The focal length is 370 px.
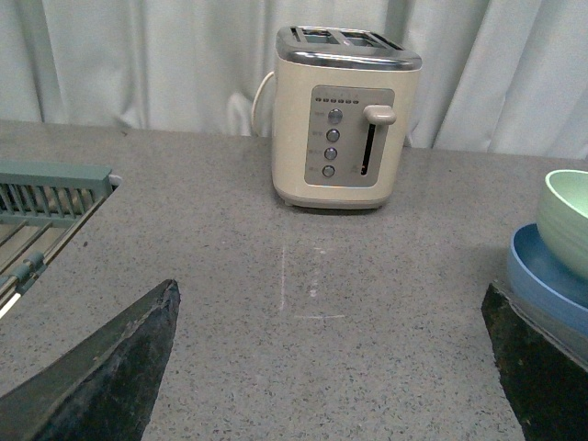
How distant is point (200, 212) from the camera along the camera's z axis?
0.457 meters

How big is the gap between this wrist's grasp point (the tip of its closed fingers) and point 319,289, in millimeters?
257

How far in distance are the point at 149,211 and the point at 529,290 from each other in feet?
1.351

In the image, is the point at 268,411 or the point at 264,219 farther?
the point at 264,219

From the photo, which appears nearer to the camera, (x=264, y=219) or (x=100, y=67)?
(x=264, y=219)

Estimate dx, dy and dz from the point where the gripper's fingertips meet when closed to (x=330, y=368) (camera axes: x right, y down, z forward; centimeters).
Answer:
(1.8, 9.1, 17.9)

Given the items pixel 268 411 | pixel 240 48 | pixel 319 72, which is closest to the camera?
pixel 268 411

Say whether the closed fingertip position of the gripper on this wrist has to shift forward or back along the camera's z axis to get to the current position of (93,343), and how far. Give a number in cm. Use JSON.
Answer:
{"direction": "back", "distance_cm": 3.0}

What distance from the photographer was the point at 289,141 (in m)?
0.413

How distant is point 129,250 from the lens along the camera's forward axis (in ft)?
1.277

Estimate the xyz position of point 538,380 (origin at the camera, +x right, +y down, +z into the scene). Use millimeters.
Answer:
(52, 33, 77)

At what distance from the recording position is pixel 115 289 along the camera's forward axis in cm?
33.9

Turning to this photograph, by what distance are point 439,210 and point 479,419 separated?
11.73 inches

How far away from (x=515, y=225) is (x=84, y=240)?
1.729 feet

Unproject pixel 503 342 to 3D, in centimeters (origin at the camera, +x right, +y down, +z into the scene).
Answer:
(5.1, 2.8, 8.8)

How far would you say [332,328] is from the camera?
0.315 meters

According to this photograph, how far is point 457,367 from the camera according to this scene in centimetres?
29.0

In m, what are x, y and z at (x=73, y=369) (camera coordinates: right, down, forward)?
(-0.040, 0.026, 0.066)

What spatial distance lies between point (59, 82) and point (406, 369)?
0.706m

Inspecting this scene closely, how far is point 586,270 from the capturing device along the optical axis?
0.908 feet

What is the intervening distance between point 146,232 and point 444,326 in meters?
0.325

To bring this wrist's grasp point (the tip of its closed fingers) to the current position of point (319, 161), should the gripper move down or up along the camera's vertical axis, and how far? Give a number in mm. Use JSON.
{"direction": "up", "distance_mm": 92}

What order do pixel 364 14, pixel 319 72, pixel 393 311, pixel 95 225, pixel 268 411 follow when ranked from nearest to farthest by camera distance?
1. pixel 268 411
2. pixel 393 311
3. pixel 319 72
4. pixel 95 225
5. pixel 364 14

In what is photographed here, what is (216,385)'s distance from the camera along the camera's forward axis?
0.264 metres

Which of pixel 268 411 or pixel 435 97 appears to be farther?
pixel 435 97

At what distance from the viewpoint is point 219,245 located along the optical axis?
0.403 metres

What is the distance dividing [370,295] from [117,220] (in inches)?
12.01
